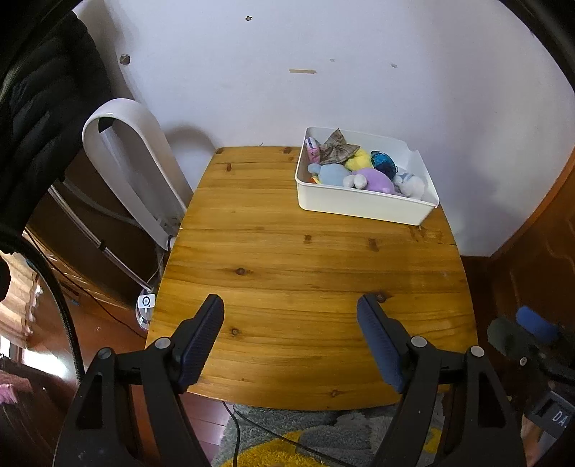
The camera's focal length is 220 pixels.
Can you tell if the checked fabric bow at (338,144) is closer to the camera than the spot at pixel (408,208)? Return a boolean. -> false
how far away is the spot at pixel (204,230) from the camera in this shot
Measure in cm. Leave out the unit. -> 46.2
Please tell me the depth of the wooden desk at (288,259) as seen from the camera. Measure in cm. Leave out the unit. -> 41.0
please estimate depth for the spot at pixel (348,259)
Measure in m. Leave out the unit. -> 0.399
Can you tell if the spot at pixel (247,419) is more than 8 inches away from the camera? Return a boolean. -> true
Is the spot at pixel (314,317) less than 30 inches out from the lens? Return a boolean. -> true
